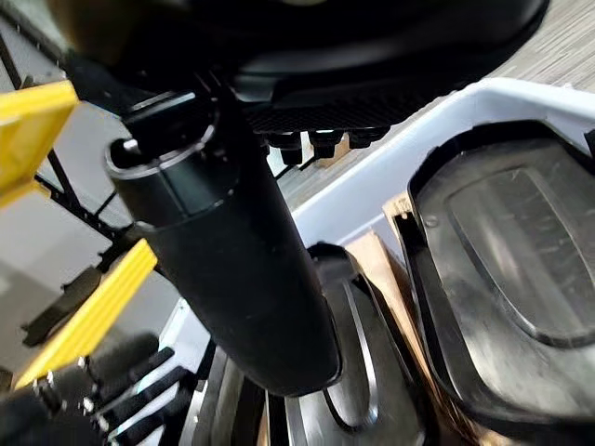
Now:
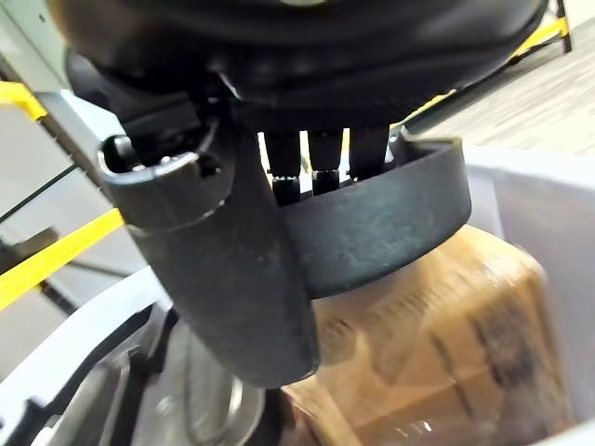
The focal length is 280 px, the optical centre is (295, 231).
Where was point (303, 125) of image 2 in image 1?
on the gripper
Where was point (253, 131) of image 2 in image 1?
on the gripper
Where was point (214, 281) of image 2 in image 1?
on the gripper
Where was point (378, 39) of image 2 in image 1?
on the gripper
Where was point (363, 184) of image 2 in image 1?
moved
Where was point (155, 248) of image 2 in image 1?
on the gripper
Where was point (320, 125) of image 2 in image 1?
on the gripper
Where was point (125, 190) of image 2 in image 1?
on the gripper
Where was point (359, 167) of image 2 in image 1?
moved
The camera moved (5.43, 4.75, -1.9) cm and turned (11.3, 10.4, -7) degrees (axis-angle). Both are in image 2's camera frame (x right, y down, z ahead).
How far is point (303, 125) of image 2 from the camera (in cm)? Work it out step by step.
Match in image 1: it moves with the camera, so can't triangulate
Estimated depth ≈ 6.4 cm
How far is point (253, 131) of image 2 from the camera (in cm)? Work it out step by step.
Match in image 1: it moves with the camera, so can't triangulate
Estimated depth ≈ 6.2 cm
